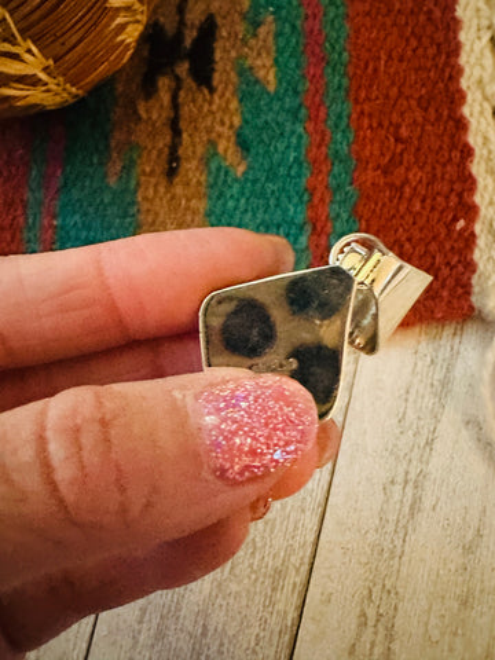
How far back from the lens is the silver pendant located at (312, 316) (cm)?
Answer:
The camera is 13.1 cm from the silver pendant located at (312, 316).
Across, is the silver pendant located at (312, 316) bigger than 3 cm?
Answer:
no
